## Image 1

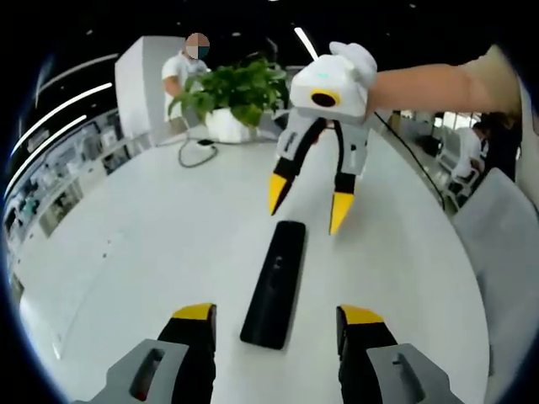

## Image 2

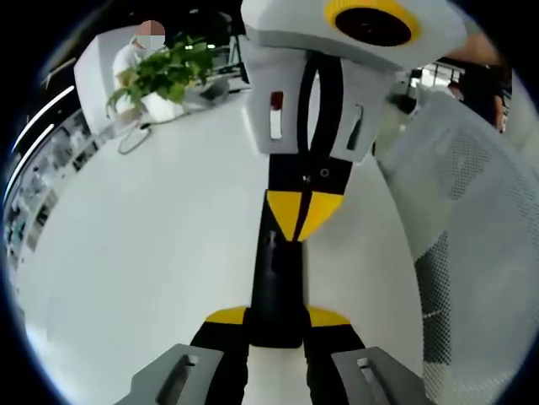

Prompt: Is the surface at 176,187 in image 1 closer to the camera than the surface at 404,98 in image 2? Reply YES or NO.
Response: YES

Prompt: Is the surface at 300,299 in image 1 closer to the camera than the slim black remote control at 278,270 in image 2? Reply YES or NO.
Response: NO

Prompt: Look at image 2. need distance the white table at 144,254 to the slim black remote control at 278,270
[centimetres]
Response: 15.1 cm

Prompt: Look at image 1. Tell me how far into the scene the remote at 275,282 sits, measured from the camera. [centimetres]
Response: 16.6 cm

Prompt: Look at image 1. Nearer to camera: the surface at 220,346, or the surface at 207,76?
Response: the surface at 220,346

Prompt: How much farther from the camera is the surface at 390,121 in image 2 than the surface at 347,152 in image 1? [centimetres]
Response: 174.6 cm

